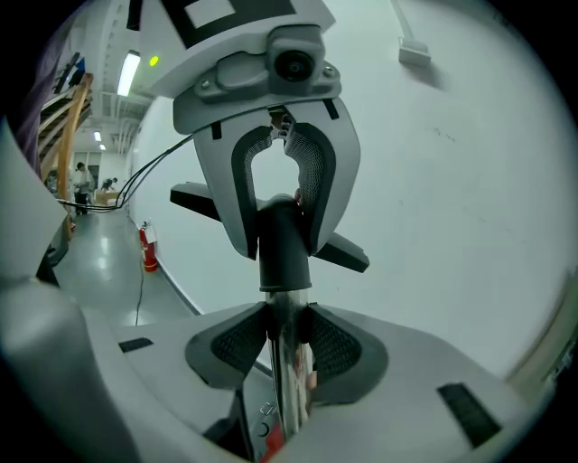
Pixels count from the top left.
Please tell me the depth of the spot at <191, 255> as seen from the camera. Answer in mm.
490 mm
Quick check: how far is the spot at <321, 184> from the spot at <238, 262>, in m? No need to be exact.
0.35 m
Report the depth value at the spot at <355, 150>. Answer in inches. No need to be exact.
4 in
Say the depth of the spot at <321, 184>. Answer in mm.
107 mm
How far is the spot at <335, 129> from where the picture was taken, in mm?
92 mm
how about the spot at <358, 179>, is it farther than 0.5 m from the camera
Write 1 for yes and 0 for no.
0
